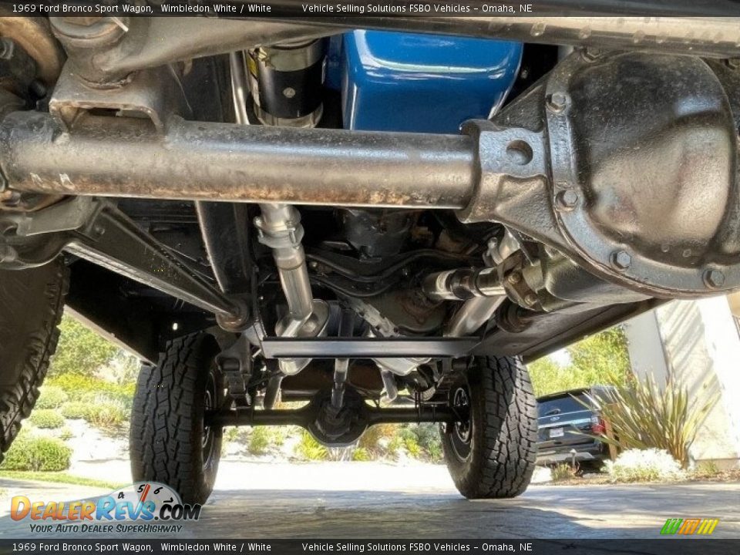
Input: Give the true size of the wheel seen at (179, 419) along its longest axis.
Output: 0.77 m.
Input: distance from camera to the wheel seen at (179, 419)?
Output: 3.78 m.
